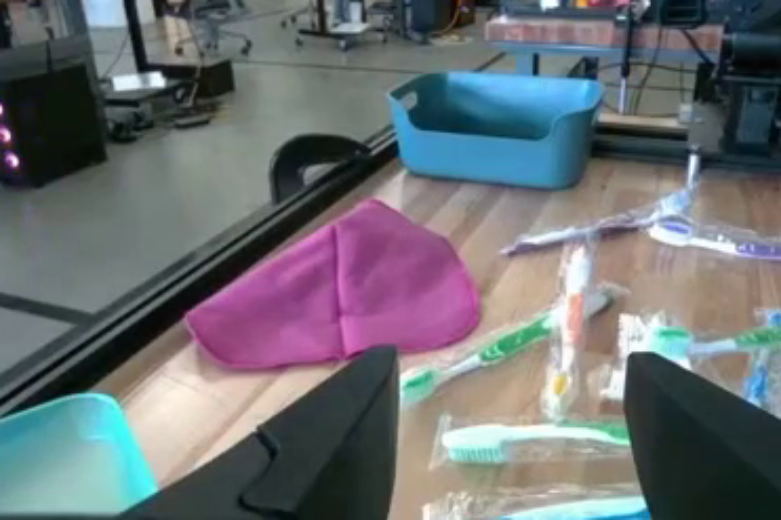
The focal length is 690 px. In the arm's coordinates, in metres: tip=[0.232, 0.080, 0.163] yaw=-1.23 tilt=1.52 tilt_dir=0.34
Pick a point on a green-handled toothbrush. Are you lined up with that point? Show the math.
Green-handled toothbrush: pixel (422, 380)
Spot straight below the gripper: below the image
Error right in the image ≈ -0.032 m
Error up in the image ≈ 0.236 m
Image right, in the arm's axes = (cos(yaw), sin(yaw)) = (cos(-1.23), sin(-1.23)) = (0.334, -0.942)
Image up, in the arm's axes = (-sin(yaw), cos(yaw)) = (0.942, 0.334)
Move = error right * image right + error up * image up = -0.032 * (0.334, -0.942) + 0.236 * (0.942, 0.334) = (0.212, 0.109) m
Target = tip + move = (0.232, 0.080) + (0.212, 0.109) = (0.444, 0.189) m
Distance to move = sqrt(0.212^2 + 0.109^2) = 0.238 m
Lined up (within 0.02 m)? 0.238 >= 0.02, so no
